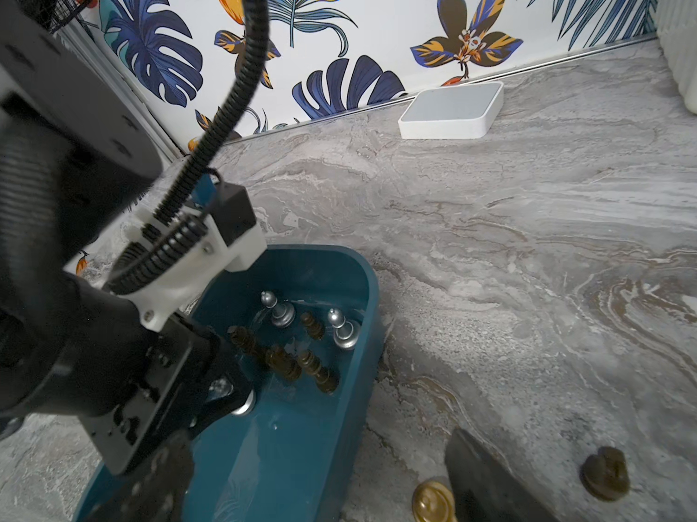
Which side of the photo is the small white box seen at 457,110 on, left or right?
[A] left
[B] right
[B]
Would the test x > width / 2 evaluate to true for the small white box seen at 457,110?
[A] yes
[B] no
[A]
